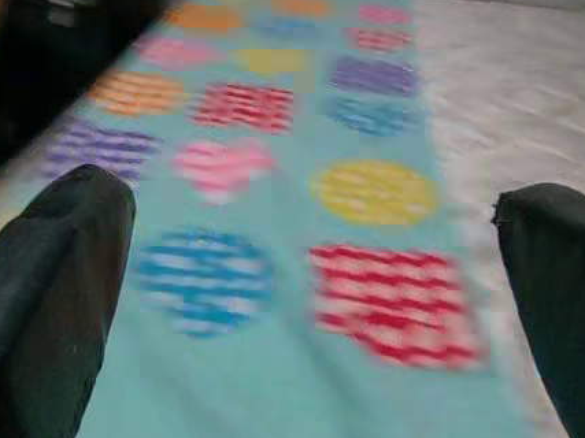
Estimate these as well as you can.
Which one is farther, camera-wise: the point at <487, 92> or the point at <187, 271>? The point at <487, 92>
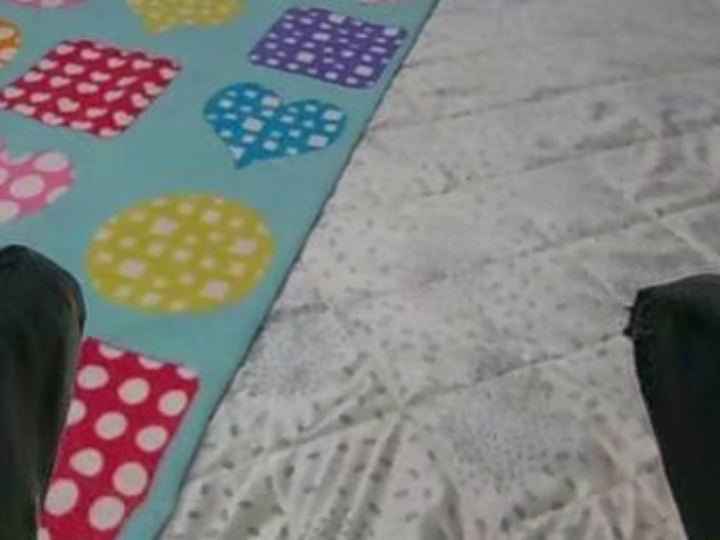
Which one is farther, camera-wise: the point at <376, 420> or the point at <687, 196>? The point at <687, 196>
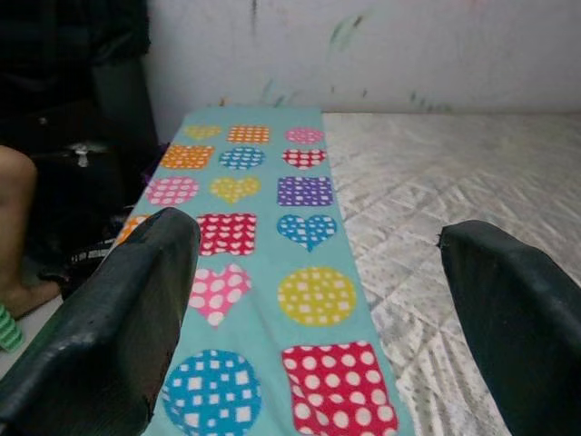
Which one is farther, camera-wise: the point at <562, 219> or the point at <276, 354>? The point at <562, 219>
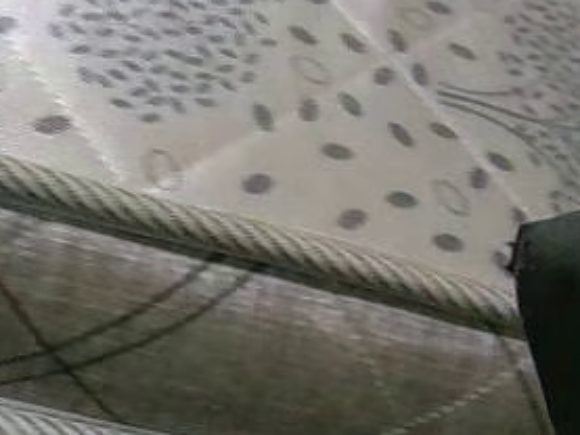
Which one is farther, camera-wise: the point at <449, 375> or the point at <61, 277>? The point at <449, 375>
